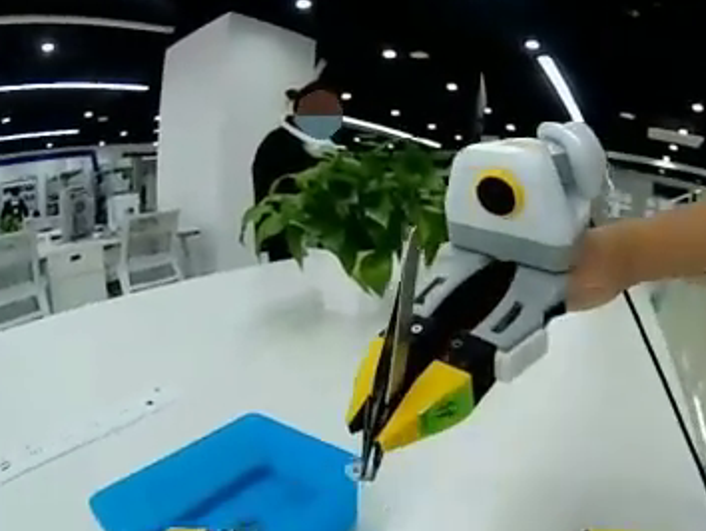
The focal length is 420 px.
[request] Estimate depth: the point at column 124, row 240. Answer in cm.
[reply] 253.2 cm.
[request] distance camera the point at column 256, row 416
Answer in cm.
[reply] 32.8 cm.
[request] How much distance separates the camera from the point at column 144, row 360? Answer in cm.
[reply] 57.1 cm.
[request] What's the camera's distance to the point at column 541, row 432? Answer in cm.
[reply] 39.1 cm.
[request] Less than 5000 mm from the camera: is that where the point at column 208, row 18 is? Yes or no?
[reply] Yes.
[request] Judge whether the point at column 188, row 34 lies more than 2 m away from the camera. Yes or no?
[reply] Yes.
